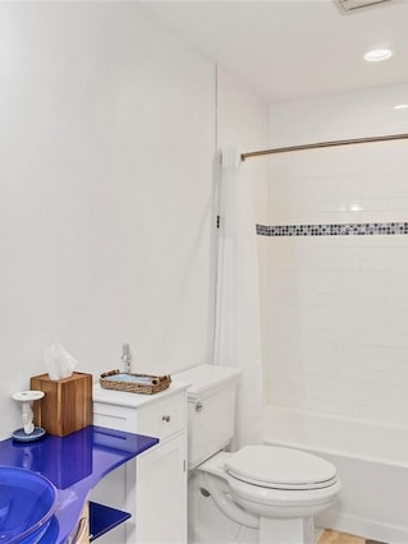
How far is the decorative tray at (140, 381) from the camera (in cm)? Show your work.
Opposite edges: (99, 379), (169, 386)
True span ≈ 27.1 cm
Apparent span = √((169 - 99)² + (386 - 379)²) = 70 px
Focal length ≈ 530 px
Depth = focal length × true span / apparent span = 530 × 27.1 / 70 = 205.2 cm
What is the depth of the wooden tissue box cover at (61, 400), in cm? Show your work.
Opposite edges: (62, 378), (62, 437)
True span ≈ 20.2 cm
Apparent span = 437 - 378 = 59 px
Depth = focal length × true span / apparent span = 530 × 20.2 / 59 = 181.5 cm
